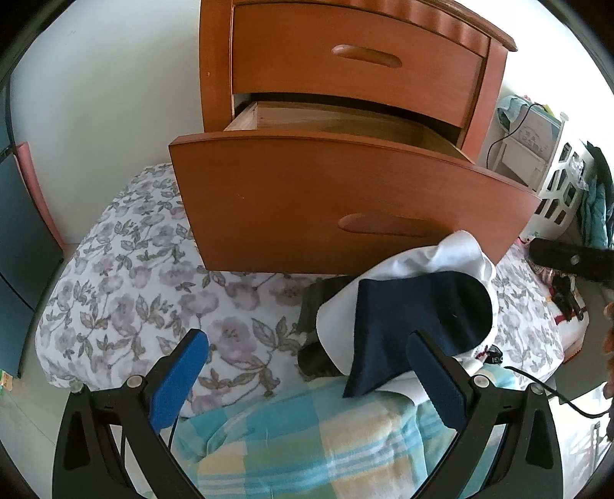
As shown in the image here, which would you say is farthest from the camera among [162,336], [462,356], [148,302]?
[148,302]

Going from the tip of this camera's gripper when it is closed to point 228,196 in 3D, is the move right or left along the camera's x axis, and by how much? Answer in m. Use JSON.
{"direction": "left", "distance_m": 0.063}

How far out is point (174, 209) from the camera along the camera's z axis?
0.502m

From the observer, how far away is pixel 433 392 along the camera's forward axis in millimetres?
75

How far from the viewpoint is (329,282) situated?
1.165 ft

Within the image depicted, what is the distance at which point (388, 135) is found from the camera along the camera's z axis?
1.346ft

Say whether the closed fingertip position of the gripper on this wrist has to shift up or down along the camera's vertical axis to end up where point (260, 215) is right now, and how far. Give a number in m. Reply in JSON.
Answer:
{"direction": "up", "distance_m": 0.075}

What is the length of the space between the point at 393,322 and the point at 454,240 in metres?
0.096

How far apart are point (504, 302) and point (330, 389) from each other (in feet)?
1.557

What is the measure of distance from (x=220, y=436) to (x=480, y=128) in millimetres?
593

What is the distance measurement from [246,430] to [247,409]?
0.062 meters

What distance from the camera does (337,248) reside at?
225mm

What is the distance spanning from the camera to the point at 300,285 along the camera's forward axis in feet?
1.278

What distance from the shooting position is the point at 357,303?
19.6cm

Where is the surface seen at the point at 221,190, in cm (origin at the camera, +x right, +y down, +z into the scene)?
(-6.7, -5.8, 17.2)

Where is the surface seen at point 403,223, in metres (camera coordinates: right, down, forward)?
(0.089, -0.037, 0.201)

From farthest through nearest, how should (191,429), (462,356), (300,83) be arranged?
(300,83), (191,429), (462,356)

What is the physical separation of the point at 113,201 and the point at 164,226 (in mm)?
303

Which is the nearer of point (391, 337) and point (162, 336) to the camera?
point (391, 337)

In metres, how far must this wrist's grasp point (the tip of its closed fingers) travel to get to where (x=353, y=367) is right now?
0.064

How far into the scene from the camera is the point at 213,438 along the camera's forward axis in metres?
0.205

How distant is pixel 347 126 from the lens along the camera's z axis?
1.310 feet

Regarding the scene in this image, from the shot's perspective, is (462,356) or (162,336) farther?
(162,336)

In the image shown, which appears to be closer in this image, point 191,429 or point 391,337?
point 391,337

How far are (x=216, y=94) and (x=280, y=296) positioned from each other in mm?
330

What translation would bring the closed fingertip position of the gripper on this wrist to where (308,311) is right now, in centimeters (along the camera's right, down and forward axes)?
(0.4, 3.7, 22.0)

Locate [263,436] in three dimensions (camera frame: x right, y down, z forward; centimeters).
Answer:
(-3.4, 13.8, 14.9)
